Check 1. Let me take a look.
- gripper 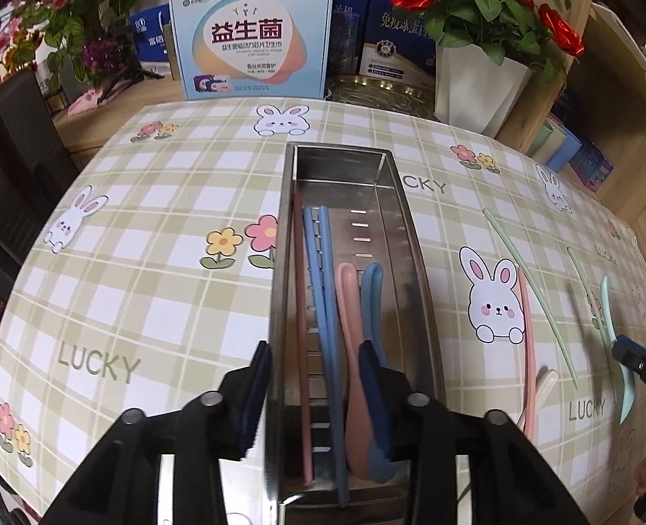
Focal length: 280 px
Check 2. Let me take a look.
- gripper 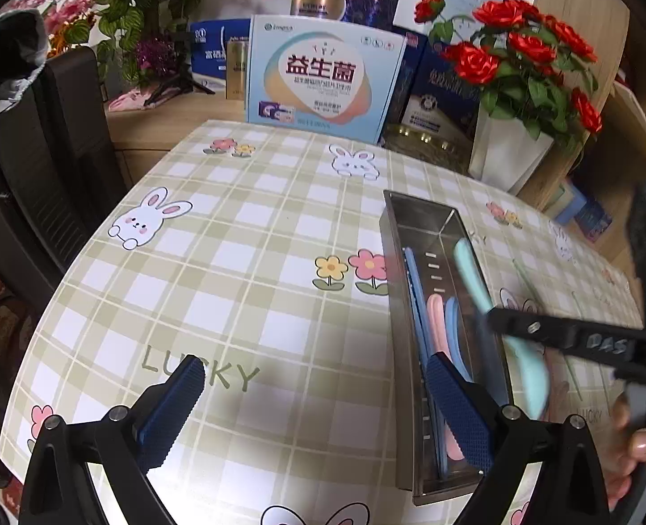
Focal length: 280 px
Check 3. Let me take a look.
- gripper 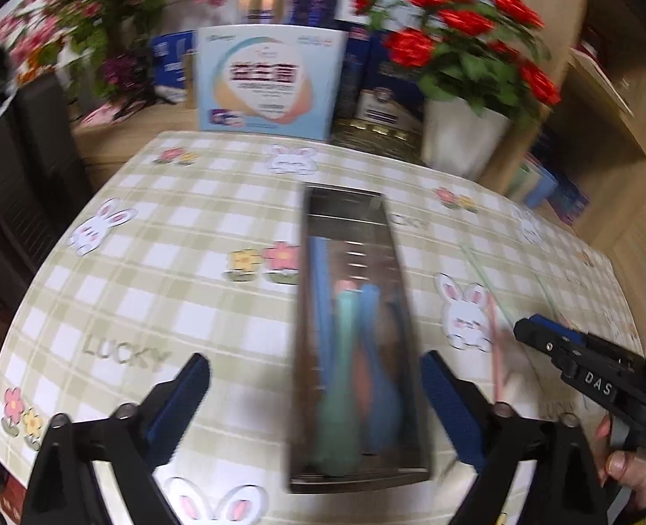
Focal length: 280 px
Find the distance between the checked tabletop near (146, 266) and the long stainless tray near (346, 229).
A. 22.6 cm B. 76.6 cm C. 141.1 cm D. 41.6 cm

A. 22.6 cm

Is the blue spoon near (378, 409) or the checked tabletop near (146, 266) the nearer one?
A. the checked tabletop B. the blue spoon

B. the blue spoon

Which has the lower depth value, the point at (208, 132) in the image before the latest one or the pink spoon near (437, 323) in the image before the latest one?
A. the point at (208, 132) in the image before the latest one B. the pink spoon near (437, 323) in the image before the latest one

B. the pink spoon near (437, 323) in the image before the latest one

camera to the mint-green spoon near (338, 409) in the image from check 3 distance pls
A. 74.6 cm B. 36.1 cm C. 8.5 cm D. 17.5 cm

D. 17.5 cm

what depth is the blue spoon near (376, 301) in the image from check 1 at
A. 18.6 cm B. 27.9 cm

A. 18.6 cm

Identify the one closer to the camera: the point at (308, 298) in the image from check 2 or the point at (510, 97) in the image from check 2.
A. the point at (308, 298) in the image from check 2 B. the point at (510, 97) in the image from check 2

A. the point at (308, 298) in the image from check 2

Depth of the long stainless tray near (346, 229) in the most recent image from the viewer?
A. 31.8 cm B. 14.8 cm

A. 31.8 cm

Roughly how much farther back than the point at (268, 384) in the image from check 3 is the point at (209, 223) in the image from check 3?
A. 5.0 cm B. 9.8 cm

B. 9.8 cm

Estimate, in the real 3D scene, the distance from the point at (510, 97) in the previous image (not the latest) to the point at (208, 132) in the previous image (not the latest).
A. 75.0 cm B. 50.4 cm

B. 50.4 cm

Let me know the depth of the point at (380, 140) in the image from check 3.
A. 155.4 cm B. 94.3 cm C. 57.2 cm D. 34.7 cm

C. 57.2 cm

